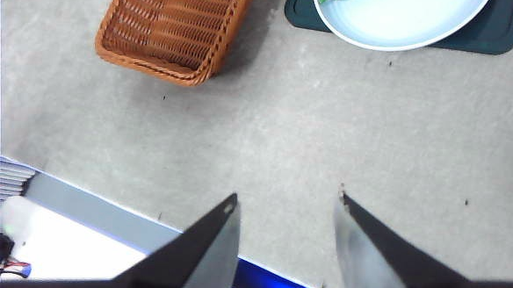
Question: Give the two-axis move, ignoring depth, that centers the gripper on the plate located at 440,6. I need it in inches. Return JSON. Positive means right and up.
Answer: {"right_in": 6.5, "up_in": 1.5}

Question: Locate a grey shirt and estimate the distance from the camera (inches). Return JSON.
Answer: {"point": null, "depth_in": null}

